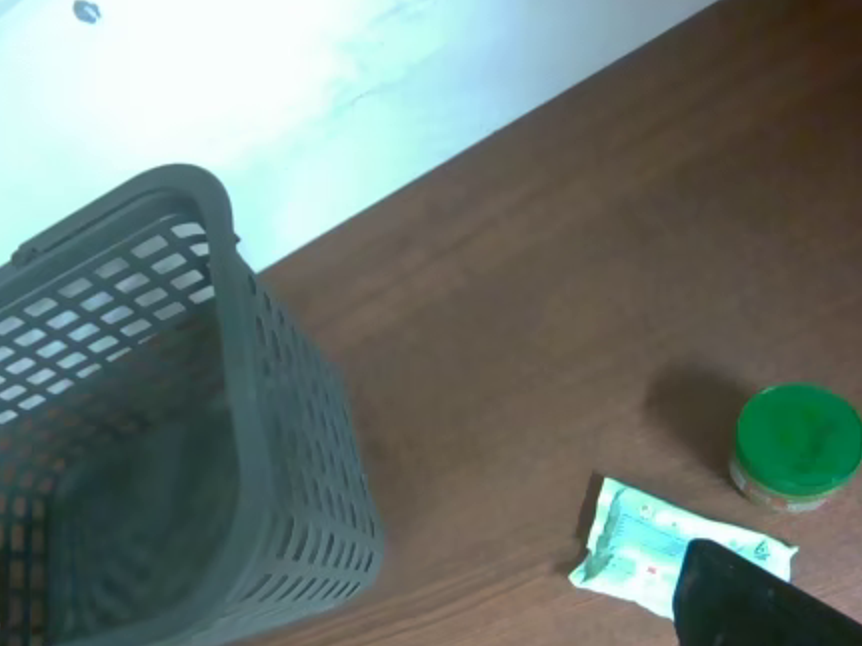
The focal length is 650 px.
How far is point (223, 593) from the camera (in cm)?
29.9
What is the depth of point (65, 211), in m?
0.610
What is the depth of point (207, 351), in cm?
60.1
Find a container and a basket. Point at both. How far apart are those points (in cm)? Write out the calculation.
Container: at (803, 431), depth ≈ 39.0 cm
Basket: at (87, 417), depth ≈ 65.1 cm
Offset in the image plane ≈ 53.9 cm
Depth offset = 65.1 - 39.0 = 26.1 cm
Distance = √(offset in the image plane² + depth offset²) = √(53.9² + 26.1²) = 59.9 cm
